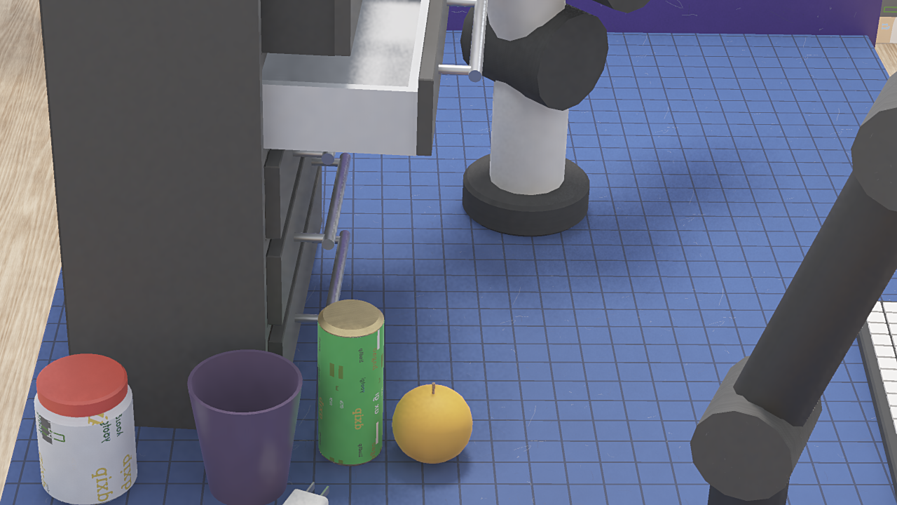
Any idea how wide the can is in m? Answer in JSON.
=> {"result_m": 0.05}
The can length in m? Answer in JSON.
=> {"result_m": 0.14}
